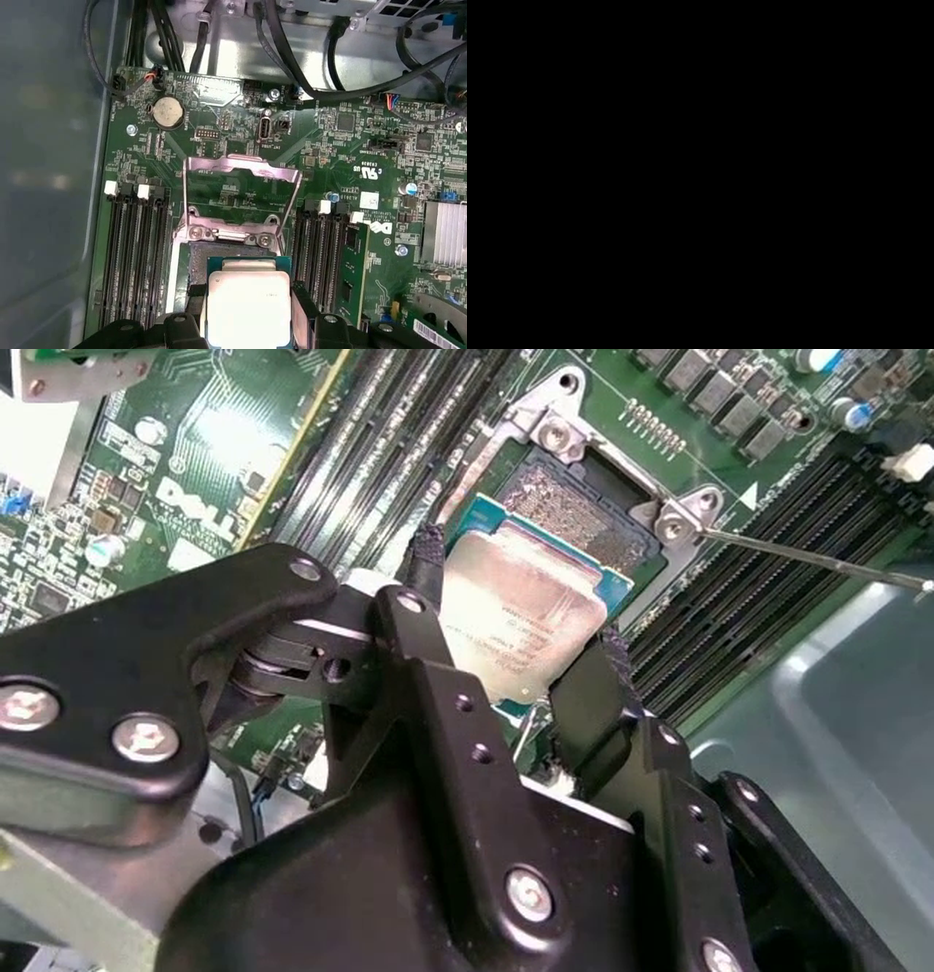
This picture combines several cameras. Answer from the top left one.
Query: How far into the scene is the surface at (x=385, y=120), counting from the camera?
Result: Around 20.4 centimetres.
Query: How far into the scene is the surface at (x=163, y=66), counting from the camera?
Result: Around 21.5 centimetres.
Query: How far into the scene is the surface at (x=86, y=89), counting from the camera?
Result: Around 16.8 centimetres.
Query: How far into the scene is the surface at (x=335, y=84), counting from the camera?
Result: Around 20.8 centimetres.
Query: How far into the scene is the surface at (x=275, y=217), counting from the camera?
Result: Around 19.9 centimetres.
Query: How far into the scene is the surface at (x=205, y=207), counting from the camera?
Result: Around 19.8 centimetres.
